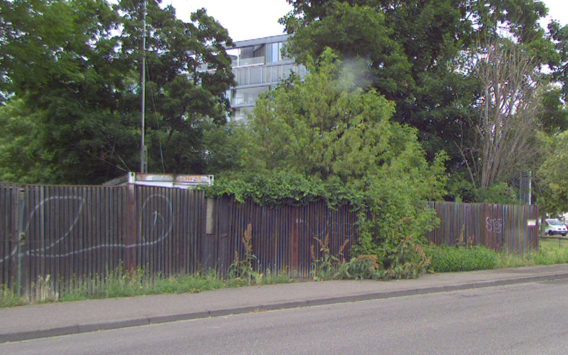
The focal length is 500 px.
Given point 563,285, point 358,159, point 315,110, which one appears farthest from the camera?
point 315,110

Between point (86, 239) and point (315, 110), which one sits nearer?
point (86, 239)

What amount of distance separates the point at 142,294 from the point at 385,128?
1064 cm

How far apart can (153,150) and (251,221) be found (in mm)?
18426

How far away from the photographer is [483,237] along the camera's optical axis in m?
16.9

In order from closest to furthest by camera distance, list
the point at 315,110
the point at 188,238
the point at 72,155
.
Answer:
the point at 188,238, the point at 315,110, the point at 72,155

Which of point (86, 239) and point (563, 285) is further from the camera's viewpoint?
point (563, 285)

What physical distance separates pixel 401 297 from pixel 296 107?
875cm

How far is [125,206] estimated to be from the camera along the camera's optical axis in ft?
32.7

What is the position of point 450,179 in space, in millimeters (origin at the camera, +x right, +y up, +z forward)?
(6316, -63, 18867)

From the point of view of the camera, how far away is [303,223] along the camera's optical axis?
1245 centimetres

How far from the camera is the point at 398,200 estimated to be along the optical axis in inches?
532

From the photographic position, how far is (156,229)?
10306 millimetres

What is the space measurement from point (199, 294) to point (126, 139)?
1855 cm

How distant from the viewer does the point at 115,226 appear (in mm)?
9789

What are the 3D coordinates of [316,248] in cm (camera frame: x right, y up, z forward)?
(85, -174, 1270)

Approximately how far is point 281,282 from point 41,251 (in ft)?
15.5

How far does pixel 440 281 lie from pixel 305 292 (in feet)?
12.2

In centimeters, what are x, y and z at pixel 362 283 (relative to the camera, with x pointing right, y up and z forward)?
(171, -223, 1080)

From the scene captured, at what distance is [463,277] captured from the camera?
12228 millimetres

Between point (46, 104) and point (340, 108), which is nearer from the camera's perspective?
point (340, 108)

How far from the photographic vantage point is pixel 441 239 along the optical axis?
609 inches

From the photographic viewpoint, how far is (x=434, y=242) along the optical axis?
1502 centimetres
